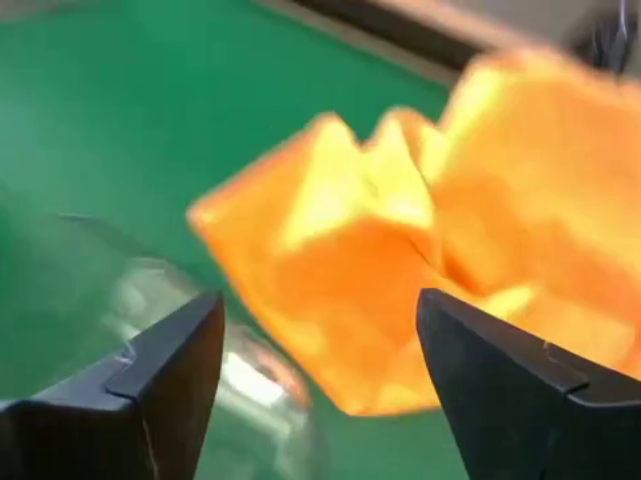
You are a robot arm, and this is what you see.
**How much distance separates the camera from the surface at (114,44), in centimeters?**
Approximately 32.7 centimeters

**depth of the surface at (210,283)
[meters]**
Approximately 0.297 meters

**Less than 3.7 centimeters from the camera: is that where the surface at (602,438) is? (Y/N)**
N

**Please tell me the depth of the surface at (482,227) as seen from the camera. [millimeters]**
Approximately 242 millimeters

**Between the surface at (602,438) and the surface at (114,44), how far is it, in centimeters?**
Approximately 37.9 centimeters

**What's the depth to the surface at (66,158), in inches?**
Approximately 12.4 inches

